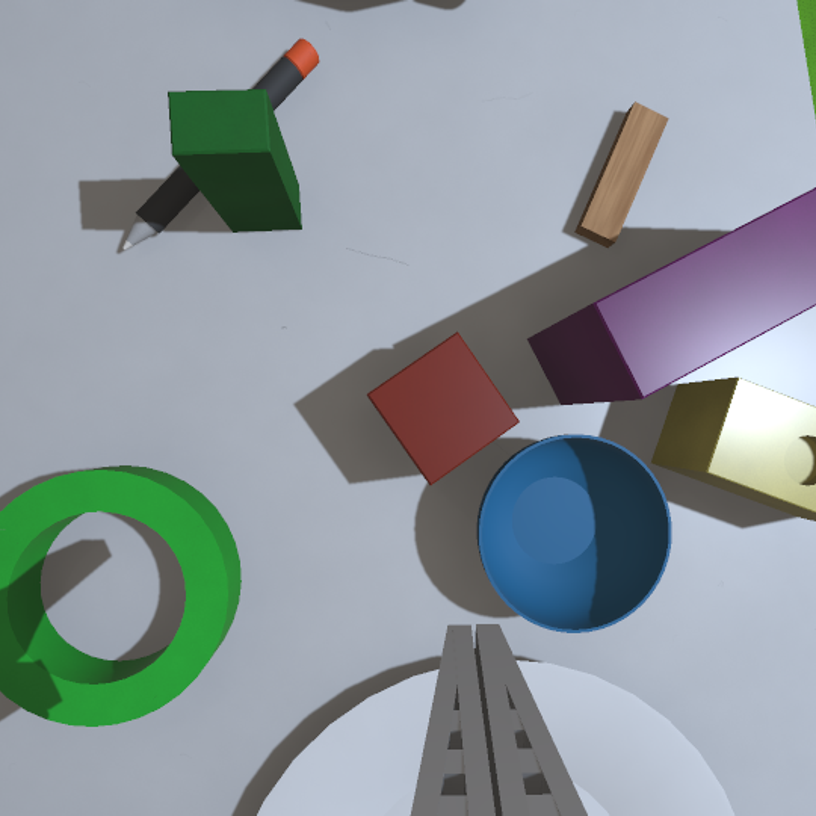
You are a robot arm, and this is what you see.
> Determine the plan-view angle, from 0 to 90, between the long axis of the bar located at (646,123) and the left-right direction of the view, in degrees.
66 degrees
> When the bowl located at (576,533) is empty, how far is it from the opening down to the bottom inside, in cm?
3 cm
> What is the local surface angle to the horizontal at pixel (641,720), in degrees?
8 degrees
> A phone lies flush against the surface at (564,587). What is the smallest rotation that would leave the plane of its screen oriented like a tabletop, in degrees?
39 degrees
